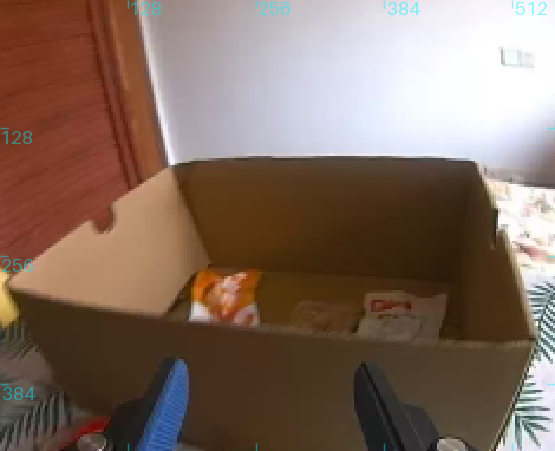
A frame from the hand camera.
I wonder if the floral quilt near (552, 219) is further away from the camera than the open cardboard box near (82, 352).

yes

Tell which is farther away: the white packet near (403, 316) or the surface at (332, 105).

The surface at (332, 105), by depth.

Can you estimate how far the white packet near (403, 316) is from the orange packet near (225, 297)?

Best guess: 164mm.

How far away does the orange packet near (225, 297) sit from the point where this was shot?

The orange packet near (225, 297) sits about 374mm away.

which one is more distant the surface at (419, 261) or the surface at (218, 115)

The surface at (218, 115) is more distant.

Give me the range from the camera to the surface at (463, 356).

Looks like 139mm.

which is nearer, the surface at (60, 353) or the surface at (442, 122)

Should be the surface at (60, 353).

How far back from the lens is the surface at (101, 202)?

Depth: 1180mm.

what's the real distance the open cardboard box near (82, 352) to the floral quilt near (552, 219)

About 1180mm.

